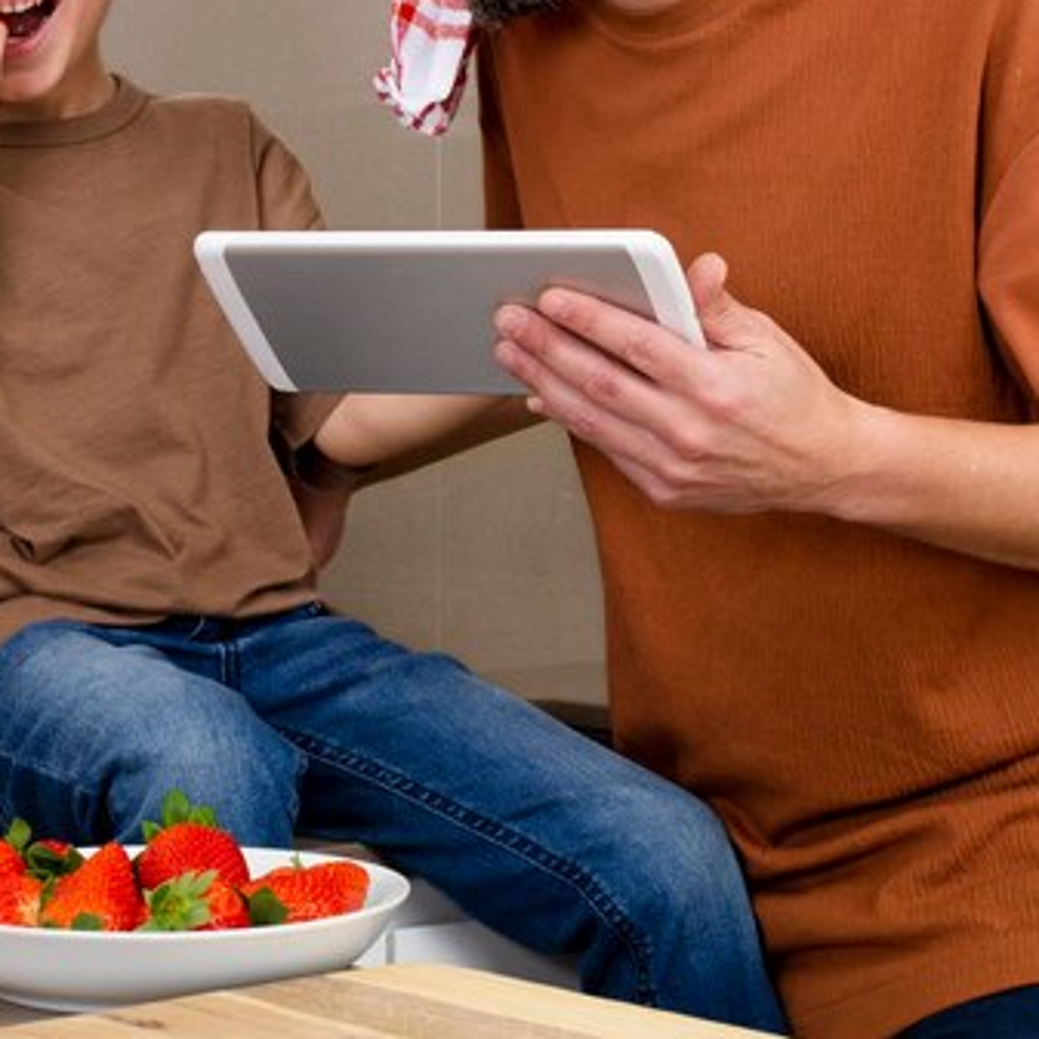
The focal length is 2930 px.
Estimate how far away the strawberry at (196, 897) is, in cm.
116.3
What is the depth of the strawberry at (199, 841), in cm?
120.8
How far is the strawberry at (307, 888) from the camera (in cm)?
121.6
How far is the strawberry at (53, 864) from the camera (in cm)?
122.3
